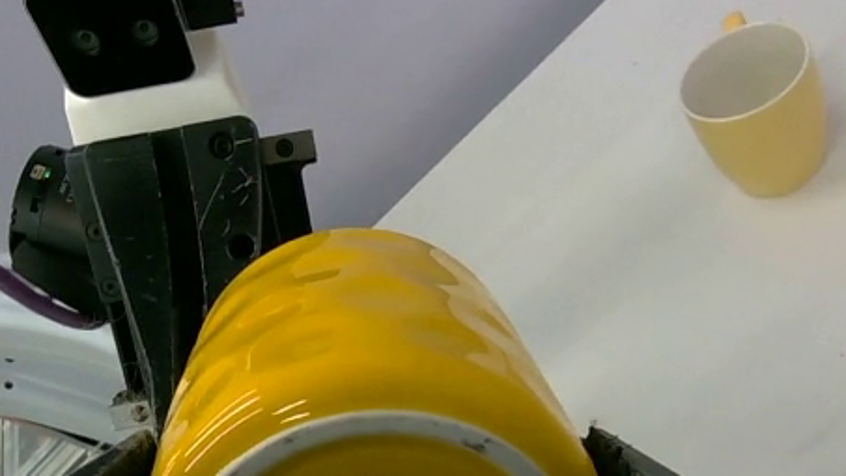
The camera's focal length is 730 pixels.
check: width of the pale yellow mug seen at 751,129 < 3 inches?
No.
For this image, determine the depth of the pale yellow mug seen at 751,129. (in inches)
Close to 18.1 inches.
